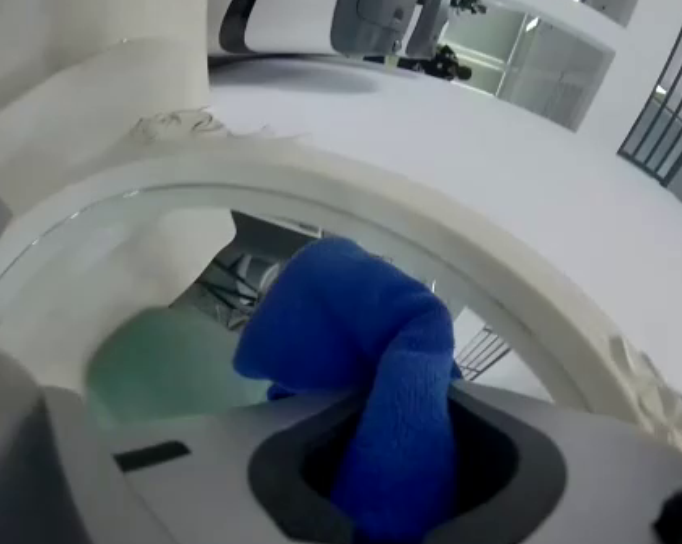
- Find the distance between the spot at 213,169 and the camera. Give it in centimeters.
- ~24.3 centimeters.
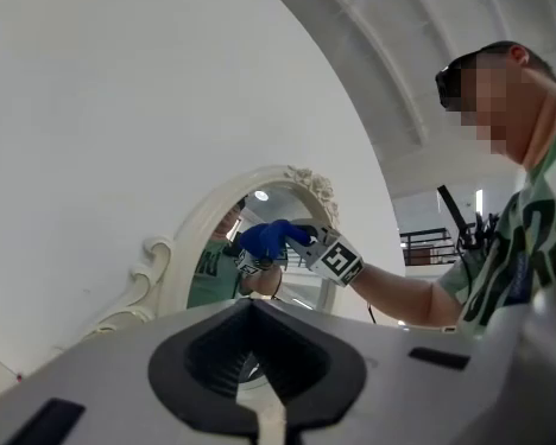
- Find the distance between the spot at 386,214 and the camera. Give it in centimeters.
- ~133.5 centimeters.
